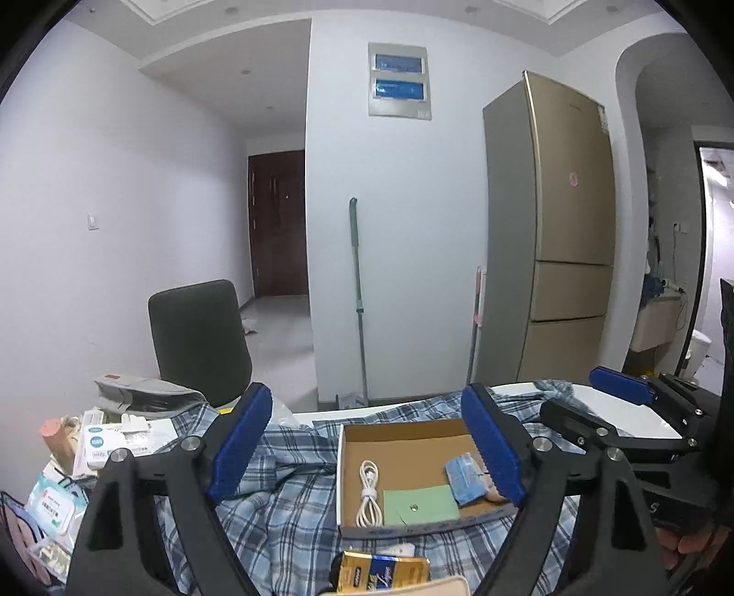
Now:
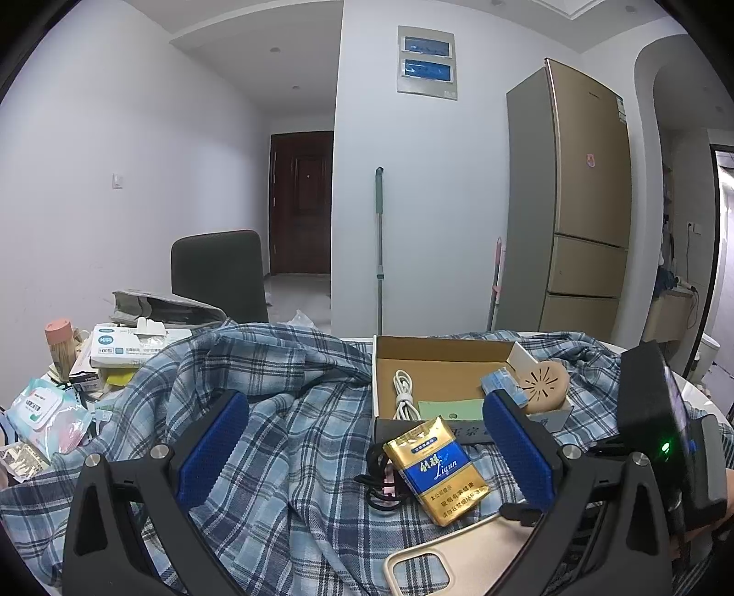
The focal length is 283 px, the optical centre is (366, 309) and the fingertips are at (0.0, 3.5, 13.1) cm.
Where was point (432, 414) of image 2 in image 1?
[393, 511]
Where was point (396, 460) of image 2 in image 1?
[353, 566]
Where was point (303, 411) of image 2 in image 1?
[279, 505]
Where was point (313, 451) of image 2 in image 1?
[289, 546]
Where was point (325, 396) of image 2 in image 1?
[297, 489]
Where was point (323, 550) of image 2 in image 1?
out of view
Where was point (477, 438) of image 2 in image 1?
[434, 530]
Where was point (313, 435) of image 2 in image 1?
[288, 531]
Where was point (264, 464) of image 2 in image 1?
[250, 559]
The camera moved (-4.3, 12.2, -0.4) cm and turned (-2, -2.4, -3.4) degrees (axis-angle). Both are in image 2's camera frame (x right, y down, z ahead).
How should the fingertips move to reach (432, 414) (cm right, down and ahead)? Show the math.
In image 1: (393, 511)
Lens distortion: too large to triangulate
Estimated depth ≈ 31.3 cm
Right of the camera ≈ 7.8 cm
Down from the camera ≈ 12.5 cm
Offset = (right, down, depth) - fingertips = (7.8, 12.5, 31.3) - (0.0, 3.5, 13.1) = (7.8, 9.0, 18.2) cm
If I closed now, would that point be between the fingertips? no
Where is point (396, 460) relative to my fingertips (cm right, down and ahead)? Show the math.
In image 1: (353, 566)
Lens distortion: too large to triangulate
Estimated depth ≈ 20.4 cm
Right of the camera ≈ 2.4 cm
Down from the camera ≈ 12.1 cm
Offset = (right, down, depth) - fingertips = (2.4, 12.1, 20.4) - (0.0, 3.5, 13.1) = (2.4, 8.6, 7.3) cm
If I closed now, would that point be between the fingertips? no
